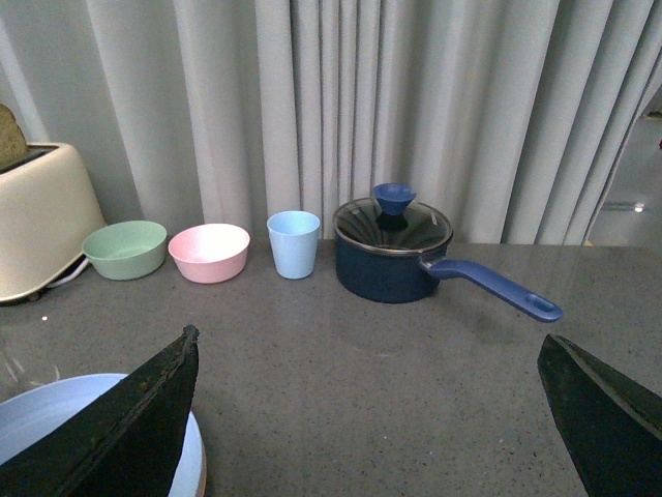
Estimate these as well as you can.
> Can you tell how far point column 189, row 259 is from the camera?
about 64.1 centimeters
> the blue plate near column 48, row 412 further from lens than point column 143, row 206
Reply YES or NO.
NO
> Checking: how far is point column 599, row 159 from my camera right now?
about 62.4 centimeters
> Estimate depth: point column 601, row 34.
about 52.9 centimeters
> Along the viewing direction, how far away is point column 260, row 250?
about 68.5 centimeters
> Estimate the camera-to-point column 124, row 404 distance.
about 7.2 centimeters
